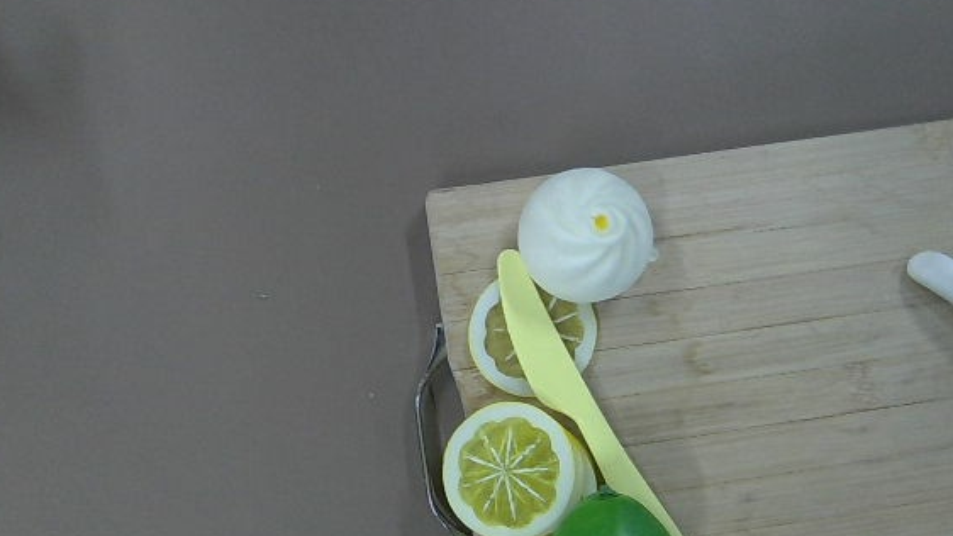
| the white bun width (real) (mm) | 58 |
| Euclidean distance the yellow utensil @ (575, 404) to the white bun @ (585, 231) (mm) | 78 |
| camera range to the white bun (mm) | 330 |
